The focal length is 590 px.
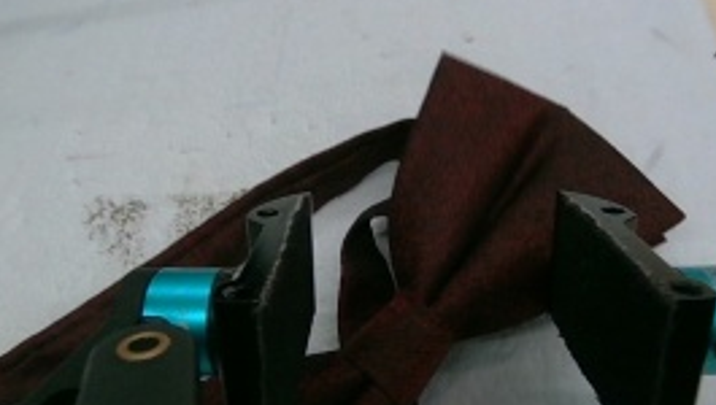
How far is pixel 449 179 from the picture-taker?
0.110 metres

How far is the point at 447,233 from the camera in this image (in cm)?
11.2

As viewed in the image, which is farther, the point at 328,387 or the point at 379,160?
the point at 379,160

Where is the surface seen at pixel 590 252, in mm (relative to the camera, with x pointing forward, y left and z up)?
(82, -33, -7)

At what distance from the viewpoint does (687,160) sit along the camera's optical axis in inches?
5.24

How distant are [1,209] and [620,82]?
0.180m

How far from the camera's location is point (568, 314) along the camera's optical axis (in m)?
0.090

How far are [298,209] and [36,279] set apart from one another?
102 millimetres

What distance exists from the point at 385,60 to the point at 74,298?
0.354 feet

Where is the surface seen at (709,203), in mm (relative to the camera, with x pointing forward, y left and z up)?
(126, -77, 0)

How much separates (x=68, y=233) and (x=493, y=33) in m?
0.134

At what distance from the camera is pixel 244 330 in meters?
0.071

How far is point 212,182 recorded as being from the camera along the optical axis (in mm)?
164

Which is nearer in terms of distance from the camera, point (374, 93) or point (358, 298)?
point (358, 298)

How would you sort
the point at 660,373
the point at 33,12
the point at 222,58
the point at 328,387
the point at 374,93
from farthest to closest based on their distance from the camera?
the point at 33,12 → the point at 222,58 → the point at 374,93 → the point at 328,387 → the point at 660,373

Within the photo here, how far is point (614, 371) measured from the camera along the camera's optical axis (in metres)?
0.076

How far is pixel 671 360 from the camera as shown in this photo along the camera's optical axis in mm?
65

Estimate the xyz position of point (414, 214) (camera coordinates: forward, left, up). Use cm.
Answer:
(11.2, -1.1, -0.2)

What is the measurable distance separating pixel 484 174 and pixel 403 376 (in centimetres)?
3.9

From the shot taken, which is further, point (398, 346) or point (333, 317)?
point (333, 317)

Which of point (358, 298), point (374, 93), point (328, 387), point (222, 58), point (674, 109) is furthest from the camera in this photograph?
point (222, 58)

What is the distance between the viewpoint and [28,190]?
180 mm

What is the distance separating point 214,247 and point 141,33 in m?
0.113
